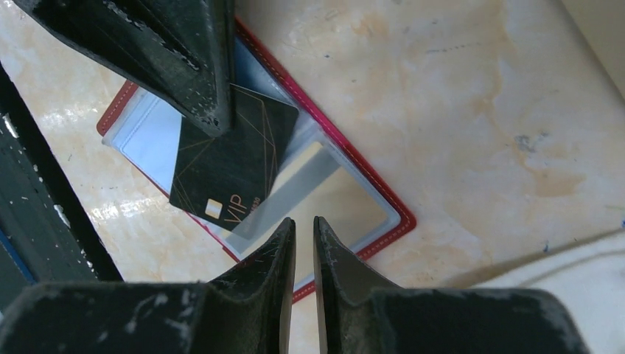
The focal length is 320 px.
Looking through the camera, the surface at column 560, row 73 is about 13.2 cm away.
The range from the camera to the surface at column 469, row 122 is 14.6 cm.
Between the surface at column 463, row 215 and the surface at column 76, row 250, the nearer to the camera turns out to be the surface at column 463, row 215.
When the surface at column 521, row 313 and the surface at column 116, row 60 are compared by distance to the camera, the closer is the surface at column 521, row 313.
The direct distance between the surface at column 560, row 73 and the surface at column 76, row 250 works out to 30.7 cm.
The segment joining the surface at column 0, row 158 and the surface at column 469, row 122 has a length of 28.7 cm.
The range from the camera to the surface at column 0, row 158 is 21.0 cm.
